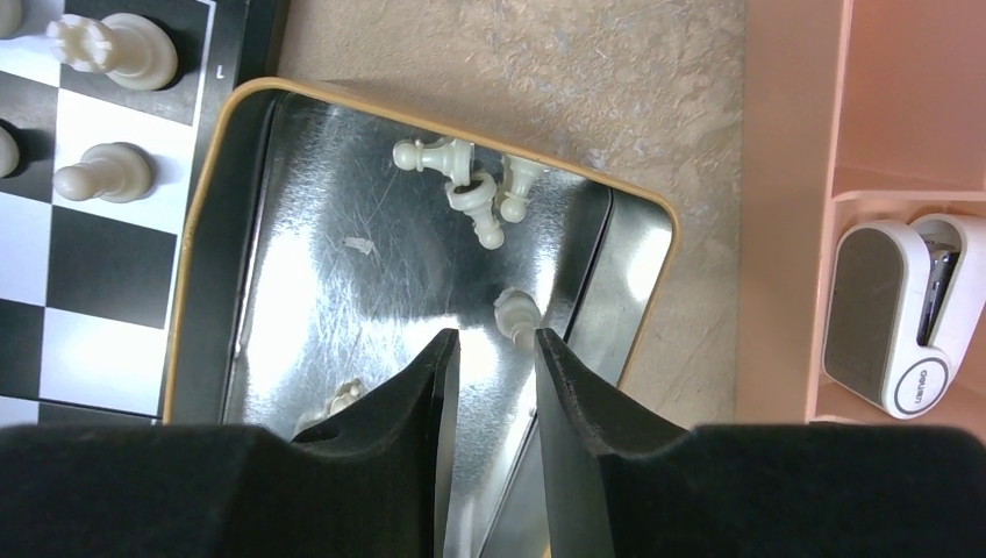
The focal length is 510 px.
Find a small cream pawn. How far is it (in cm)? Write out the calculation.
Position in the image: (111, 174)
Edge pixels: (56, 173), (150, 173)
Apparent size = 150 - 56 = 94 px
Real size ~ 2.2 cm
Distance from the camera = focal length * real size / apparent size = 510 * 2.2 / 94 = 11.9 cm
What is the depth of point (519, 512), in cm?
21.1
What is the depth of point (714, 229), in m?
0.192
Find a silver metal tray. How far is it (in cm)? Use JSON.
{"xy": [309, 314], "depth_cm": 17.4}
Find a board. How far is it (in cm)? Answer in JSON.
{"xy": [87, 250], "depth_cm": 14.3}
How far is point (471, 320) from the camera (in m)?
0.185
